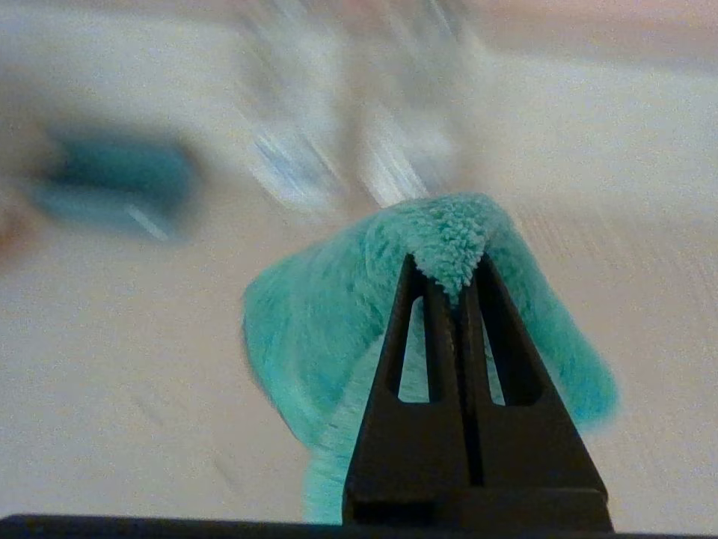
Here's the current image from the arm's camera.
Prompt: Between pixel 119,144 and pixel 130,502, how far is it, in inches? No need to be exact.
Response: My estimate is 13 inches.

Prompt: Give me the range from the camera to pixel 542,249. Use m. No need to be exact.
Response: 0.49 meters, roughly.

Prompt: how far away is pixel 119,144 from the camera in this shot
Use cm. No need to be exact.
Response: Pixel 119,144 sits about 50 centimeters away.

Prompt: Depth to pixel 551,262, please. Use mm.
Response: Pixel 551,262 sits about 479 millimeters away.

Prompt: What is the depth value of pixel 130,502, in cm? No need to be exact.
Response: I'd say 32 centimeters.

